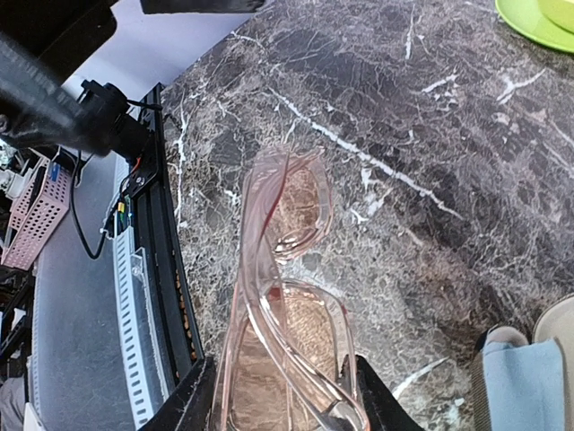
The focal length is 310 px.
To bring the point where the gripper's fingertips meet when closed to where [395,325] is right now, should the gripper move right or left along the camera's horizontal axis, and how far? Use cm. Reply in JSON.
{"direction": "right", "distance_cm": 7.9}

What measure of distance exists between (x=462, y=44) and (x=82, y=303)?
0.606 m

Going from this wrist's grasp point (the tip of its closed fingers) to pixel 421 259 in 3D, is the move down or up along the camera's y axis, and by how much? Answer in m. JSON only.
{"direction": "up", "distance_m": 0.021}

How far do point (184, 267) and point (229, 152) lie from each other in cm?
14.2

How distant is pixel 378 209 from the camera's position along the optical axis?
0.755 feet

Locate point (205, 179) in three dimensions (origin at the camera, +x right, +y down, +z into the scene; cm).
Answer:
(-8.6, -4.4, 35.6)

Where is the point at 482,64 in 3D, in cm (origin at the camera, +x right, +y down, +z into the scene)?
(19.5, -14.6, 22.6)

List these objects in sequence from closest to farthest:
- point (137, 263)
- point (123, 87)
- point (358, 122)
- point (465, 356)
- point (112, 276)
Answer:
point (465, 356), point (358, 122), point (137, 263), point (112, 276), point (123, 87)

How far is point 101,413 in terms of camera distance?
288 mm

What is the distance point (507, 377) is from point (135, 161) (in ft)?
1.699

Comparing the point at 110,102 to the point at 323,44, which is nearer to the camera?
the point at 323,44

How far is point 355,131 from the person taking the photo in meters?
0.272

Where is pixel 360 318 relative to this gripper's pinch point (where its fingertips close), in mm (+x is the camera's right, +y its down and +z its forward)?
(58, 20, 110)

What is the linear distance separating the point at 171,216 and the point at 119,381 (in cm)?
21.2

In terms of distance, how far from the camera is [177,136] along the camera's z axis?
441 millimetres

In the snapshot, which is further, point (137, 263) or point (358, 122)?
point (137, 263)

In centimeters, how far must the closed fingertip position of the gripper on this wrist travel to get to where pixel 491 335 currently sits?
11.7

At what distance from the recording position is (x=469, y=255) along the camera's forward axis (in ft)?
0.591

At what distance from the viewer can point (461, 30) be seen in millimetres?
252

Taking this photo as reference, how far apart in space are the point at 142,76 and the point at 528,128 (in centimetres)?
67.7

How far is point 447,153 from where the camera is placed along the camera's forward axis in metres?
0.216

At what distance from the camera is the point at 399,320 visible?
0.619 feet

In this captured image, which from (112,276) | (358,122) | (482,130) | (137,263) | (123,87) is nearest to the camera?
(482,130)

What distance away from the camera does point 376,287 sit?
0.207 meters

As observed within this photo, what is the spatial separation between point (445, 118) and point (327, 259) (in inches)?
6.21

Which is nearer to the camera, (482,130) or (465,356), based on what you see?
(465,356)

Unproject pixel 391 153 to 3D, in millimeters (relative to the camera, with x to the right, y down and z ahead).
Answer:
(95, -52, 243)
